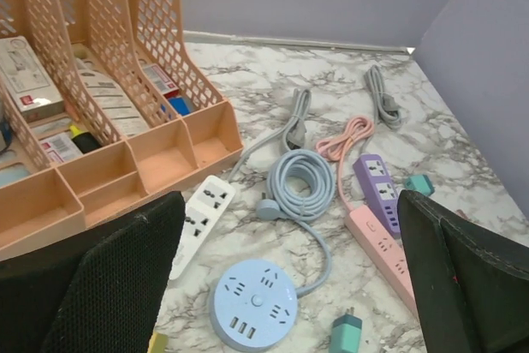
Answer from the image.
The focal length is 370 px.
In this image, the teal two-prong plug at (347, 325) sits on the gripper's right.
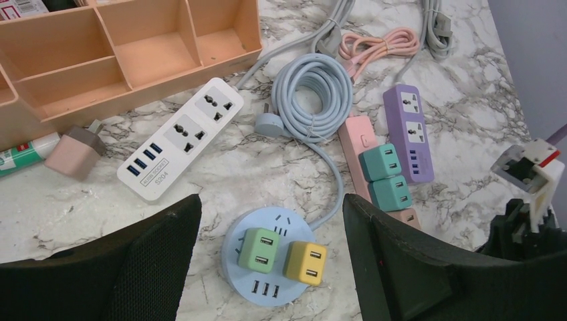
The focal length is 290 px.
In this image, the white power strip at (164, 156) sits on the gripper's left.
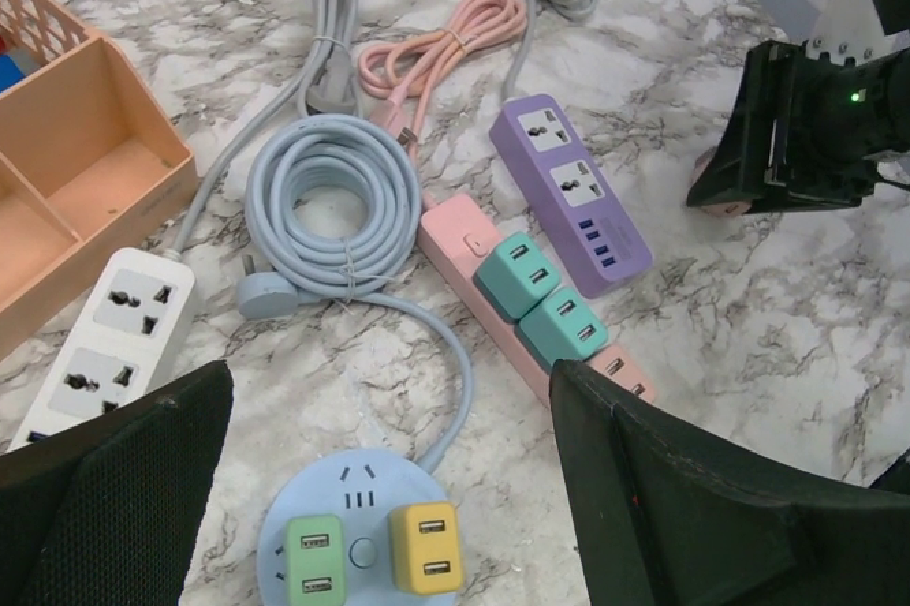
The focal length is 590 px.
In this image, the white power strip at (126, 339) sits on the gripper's left.
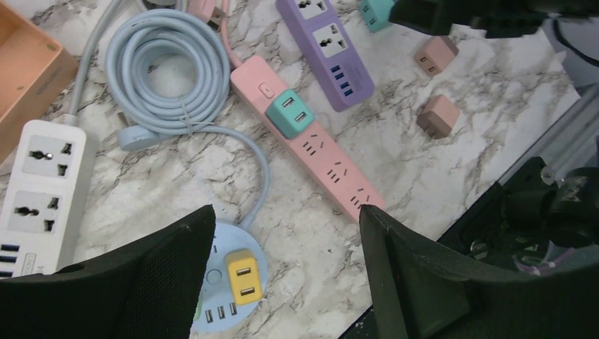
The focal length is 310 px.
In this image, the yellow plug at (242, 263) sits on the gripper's left.
